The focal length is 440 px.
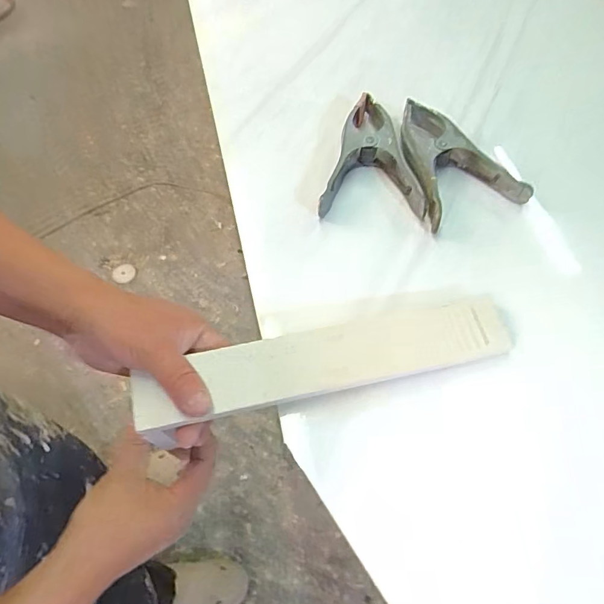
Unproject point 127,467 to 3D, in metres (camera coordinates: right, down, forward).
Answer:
(-0.139, 0.132, 0.352)

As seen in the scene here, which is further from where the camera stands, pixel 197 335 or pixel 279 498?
pixel 279 498

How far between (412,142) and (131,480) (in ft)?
1.36

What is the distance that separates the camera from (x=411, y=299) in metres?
0.39

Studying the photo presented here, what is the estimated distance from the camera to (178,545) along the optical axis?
1086 mm

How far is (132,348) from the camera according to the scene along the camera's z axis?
0.32 m

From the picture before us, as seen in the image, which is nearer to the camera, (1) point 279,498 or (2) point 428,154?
(2) point 428,154

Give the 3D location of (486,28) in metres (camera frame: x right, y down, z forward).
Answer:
(0.252, -0.374, 0.604)

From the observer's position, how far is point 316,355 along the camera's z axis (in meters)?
0.35

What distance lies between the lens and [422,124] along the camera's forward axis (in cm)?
48.3

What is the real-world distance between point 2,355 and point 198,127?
1150 millimetres

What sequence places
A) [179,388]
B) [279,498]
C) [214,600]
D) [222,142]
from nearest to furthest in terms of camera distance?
[179,388], [222,142], [214,600], [279,498]

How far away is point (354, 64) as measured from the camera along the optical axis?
22.67 inches

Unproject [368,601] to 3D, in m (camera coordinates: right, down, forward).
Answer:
(0.155, 0.697, 1.029)

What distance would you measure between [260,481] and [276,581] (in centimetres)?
22.7

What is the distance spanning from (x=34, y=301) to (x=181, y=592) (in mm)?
929

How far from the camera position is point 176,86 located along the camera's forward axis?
6.660ft

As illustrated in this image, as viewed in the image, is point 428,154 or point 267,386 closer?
point 267,386

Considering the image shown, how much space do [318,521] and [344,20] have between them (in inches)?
41.76

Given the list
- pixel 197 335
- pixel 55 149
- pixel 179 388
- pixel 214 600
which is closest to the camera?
pixel 179 388

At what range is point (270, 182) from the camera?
475mm

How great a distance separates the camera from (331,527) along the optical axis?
1.09 meters
